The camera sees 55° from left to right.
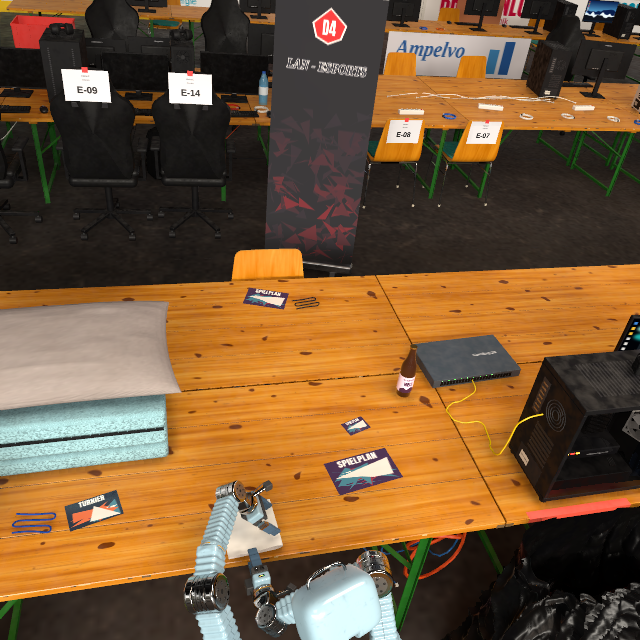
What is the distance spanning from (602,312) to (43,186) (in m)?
4.435

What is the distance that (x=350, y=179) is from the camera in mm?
4336

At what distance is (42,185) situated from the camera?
5.145 m

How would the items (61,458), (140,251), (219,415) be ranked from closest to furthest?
1. (61,458)
2. (219,415)
3. (140,251)

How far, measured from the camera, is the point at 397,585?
2.610 metres

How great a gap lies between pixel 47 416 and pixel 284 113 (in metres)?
2.776

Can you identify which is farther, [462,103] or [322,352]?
[462,103]

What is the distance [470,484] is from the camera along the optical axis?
2268mm

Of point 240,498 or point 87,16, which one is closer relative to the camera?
point 240,498

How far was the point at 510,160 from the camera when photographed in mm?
7134

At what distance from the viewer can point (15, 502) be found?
6.653 feet

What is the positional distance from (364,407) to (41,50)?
4.121 metres

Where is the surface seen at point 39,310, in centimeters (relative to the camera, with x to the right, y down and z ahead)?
(-104.1, -3.5, 226.4)

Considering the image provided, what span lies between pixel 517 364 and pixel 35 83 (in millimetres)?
4601

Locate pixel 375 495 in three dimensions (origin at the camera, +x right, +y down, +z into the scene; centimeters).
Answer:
(19.9, 63.0, 218.7)

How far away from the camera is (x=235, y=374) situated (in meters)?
2.631

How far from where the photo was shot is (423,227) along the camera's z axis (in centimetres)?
555.2

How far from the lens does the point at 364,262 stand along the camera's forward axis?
495.6cm

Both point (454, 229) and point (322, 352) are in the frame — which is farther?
point (454, 229)

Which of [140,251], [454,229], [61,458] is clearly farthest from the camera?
[454,229]

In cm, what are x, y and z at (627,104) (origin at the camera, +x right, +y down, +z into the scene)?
(340.9, -238.9, 675.9)

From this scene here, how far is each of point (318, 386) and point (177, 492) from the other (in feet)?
2.514

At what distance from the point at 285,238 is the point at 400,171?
196.8 centimetres
